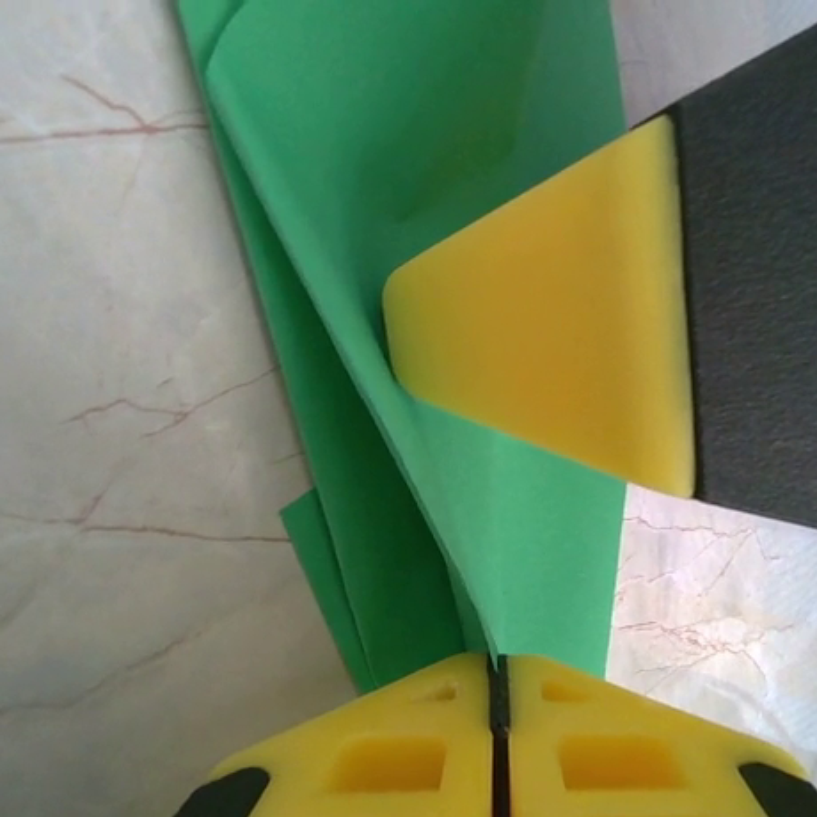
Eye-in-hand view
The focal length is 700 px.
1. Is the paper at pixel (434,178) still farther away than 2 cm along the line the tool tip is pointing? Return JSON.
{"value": true}
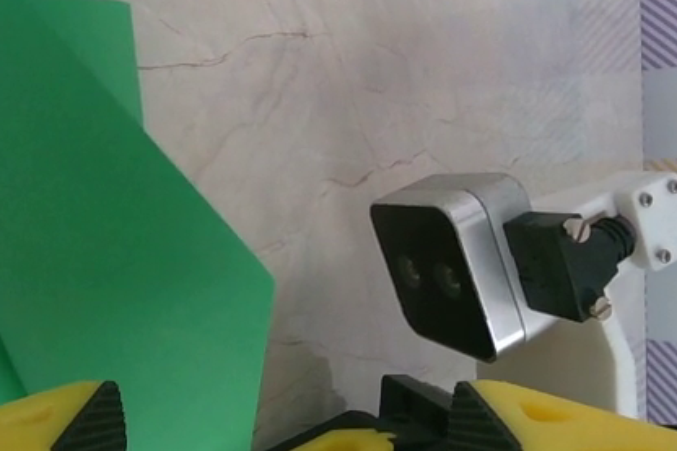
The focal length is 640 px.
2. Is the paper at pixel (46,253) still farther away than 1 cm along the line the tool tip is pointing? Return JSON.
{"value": true}
